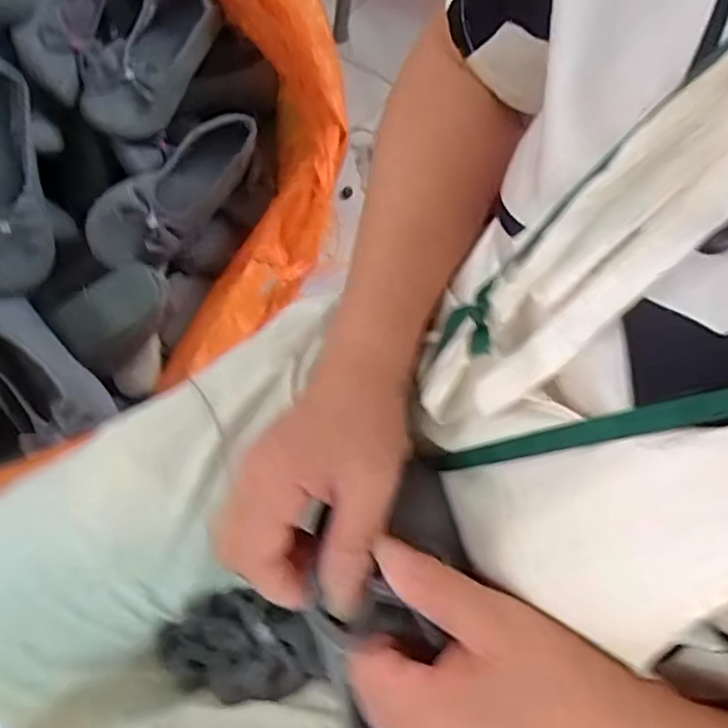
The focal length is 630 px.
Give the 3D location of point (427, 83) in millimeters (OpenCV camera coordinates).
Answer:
(33, -150, 348)

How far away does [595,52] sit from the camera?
8.29 inches

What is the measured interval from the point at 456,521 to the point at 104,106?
2.027 ft

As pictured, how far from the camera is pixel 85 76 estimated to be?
2.321 ft

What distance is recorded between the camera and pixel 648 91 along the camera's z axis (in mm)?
210

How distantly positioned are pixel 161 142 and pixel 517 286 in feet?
2.13

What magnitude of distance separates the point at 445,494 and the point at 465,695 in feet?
0.33

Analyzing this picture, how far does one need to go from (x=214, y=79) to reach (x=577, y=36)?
700 mm

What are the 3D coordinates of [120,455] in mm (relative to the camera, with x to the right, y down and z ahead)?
(-149, 56, 376)

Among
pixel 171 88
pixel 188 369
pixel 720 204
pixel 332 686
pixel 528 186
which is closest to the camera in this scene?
pixel 720 204

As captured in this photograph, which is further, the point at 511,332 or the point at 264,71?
the point at 264,71

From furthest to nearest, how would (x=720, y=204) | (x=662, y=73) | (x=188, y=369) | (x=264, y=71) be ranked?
(x=264, y=71), (x=188, y=369), (x=662, y=73), (x=720, y=204)

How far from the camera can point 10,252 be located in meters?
0.62

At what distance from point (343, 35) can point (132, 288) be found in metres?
0.71

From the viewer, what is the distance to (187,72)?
29.30 inches

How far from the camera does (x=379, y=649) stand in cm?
27.2

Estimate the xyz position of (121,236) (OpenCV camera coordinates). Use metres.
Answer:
(-0.256, -0.134, 0.656)

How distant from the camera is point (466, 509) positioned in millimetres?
306

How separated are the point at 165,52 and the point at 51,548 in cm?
65.0

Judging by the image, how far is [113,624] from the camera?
0.37m

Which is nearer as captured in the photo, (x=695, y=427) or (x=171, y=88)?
(x=695, y=427)

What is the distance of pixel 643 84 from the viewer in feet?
0.69

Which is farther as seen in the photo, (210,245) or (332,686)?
(210,245)
